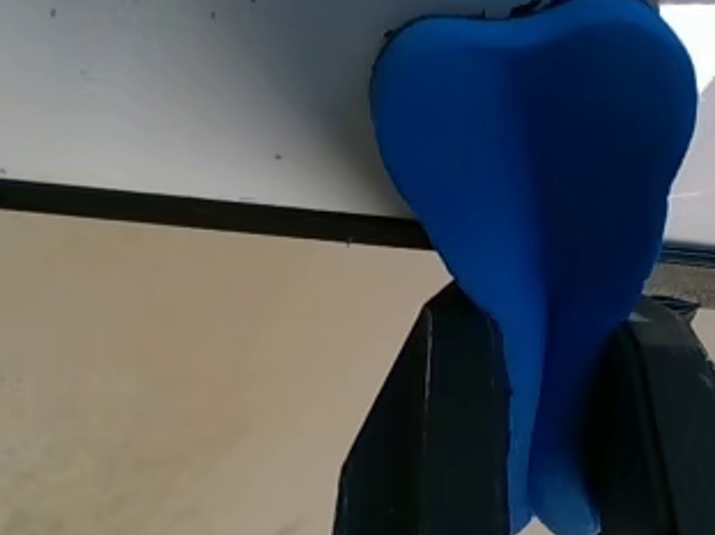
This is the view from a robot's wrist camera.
(1) Report the depth value at the blue eraser near [541, 177].
Solution: Roughly 100mm from the viewpoint.
(2) Give me the range from the camera to point [472, 458].
Solution: 85mm.
(3) Depth reading at point [270, 111]?
Solution: Roughly 114mm from the viewpoint.
(4) Quick one: depth of point [437, 1]?
Solution: Somewhere near 103mm.
(5) Where along the depth axis is point [403, 92], counting from the camera?
Solution: Maybe 99mm.
(6) Guess how far point [470, 439] is from the lens.
Solution: Looks like 87mm.
(7) What is the direct line distance between point [437, 1] and the blue eraser near [541, 177]?
Solution: Around 24mm, point to point.
